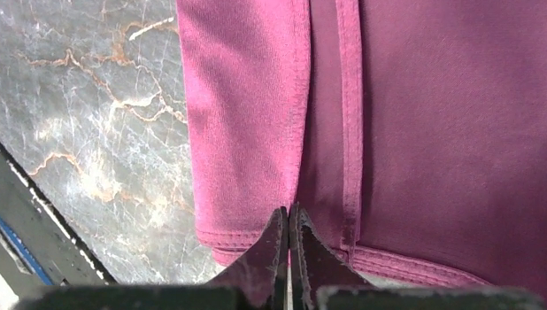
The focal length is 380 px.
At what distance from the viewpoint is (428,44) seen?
12.3cm

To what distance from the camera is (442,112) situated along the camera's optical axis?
12.5cm

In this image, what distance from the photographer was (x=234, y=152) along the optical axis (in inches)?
6.54

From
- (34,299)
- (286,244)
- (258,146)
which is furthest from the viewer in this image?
(258,146)

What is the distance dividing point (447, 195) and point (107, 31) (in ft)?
0.62

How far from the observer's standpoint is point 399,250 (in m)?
0.14

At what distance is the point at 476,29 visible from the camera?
0.11 m

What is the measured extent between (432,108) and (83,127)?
0.672 ft

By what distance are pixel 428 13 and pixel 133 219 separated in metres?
0.19

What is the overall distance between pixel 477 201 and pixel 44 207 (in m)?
0.29

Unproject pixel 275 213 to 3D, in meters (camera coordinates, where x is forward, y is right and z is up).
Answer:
(0.134, 0.001, -0.021)

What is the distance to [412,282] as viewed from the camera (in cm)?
13.9

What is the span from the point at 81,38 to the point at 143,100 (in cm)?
5.9

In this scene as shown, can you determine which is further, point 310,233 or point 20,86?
point 20,86

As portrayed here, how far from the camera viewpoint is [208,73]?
16.3cm

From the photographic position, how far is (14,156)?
0.980 feet

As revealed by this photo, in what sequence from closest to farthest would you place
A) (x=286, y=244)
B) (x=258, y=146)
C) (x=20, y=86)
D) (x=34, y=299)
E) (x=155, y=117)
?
(x=34, y=299)
(x=286, y=244)
(x=258, y=146)
(x=155, y=117)
(x=20, y=86)

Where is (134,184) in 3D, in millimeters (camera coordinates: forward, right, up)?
(224, -80, -17)

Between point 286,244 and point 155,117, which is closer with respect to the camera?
point 286,244

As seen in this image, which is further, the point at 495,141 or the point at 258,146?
the point at 258,146

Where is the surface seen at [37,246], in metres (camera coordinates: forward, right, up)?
(0.305, -0.185, -0.072)

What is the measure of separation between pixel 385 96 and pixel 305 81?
0.100ft

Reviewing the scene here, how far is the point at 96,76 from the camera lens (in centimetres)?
22.6
